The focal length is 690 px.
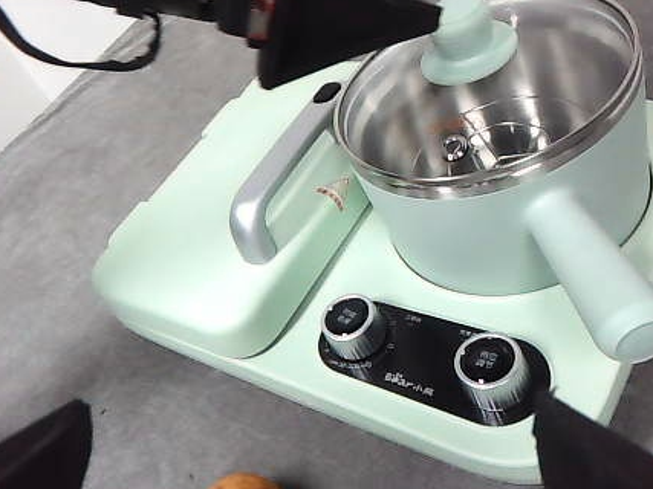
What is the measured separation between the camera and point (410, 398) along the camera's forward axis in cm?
35.9

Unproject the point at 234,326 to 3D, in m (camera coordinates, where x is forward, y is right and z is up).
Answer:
(0.407, -0.054, -0.049)

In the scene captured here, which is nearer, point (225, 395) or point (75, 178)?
point (225, 395)

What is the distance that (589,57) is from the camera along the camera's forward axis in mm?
360

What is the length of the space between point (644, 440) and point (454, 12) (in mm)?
234

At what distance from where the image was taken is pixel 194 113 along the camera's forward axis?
0.772 meters

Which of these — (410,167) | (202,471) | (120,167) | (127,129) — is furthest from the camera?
(127,129)

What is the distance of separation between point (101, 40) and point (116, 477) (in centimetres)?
106.5

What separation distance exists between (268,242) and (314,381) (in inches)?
3.50

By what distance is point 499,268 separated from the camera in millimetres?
362

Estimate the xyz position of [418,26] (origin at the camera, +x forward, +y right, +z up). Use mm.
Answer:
(319, 42, 100)

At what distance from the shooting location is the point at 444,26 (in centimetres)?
33.4

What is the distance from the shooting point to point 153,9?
0.293 meters

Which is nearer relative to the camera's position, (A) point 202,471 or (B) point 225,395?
(A) point 202,471

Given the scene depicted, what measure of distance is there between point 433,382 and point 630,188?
0.141 meters

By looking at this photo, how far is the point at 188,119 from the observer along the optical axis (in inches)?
30.34

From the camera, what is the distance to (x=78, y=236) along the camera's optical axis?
69.6 cm
